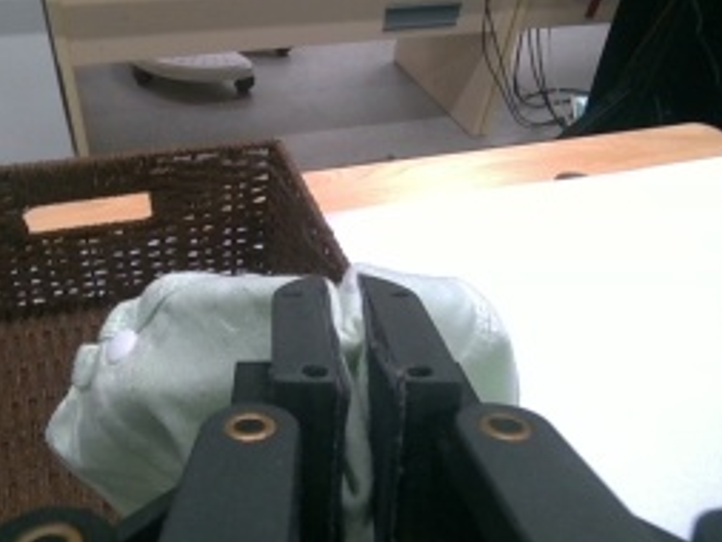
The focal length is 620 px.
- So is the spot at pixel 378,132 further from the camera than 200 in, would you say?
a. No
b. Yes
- a
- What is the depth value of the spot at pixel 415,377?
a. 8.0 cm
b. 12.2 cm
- a
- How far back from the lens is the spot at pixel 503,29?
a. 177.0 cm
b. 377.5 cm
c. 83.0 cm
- a
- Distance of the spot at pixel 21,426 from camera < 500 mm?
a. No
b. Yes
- b
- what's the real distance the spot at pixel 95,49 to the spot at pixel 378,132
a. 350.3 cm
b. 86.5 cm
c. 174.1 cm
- b
